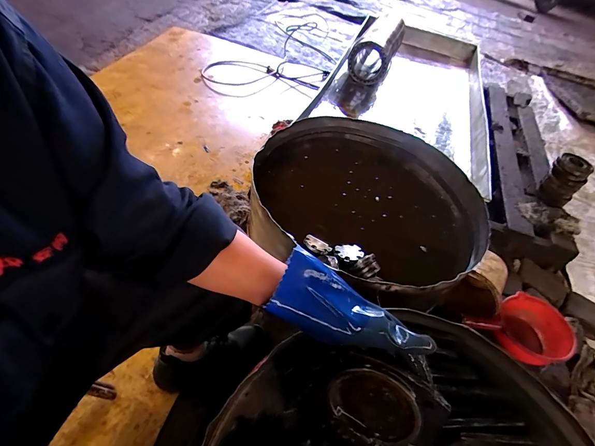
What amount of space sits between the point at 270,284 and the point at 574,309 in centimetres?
100.9

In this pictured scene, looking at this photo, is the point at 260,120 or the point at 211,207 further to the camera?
the point at 260,120

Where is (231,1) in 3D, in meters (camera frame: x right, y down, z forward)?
(-0.454, -1.531, 2.139)

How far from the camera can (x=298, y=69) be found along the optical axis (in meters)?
1.569

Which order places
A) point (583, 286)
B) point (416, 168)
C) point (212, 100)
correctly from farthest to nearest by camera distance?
point (212, 100)
point (583, 286)
point (416, 168)

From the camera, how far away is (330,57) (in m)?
1.781

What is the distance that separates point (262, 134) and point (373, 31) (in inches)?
26.83

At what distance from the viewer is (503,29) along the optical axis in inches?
80.22

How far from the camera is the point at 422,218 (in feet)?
2.289

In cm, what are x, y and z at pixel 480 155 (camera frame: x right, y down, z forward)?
(63.2, -23.1, 106.4)

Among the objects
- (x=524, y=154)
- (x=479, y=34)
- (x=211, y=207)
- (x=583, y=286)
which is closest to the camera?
(x=211, y=207)

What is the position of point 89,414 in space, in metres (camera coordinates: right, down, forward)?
(-0.431, 0.398, 0.643)

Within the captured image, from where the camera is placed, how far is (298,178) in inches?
28.30

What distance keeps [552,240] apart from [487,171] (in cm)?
28.3

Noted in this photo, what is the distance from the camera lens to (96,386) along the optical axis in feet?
1.977

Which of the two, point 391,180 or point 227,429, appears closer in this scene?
point 227,429

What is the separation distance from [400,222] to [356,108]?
751 mm

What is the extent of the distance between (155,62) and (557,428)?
178.2cm

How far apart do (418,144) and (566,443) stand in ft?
2.071

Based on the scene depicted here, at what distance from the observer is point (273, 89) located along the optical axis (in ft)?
5.004

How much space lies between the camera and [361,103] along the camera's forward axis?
48.57 inches

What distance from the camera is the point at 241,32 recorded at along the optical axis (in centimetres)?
184.9

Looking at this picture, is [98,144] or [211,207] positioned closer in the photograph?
[98,144]
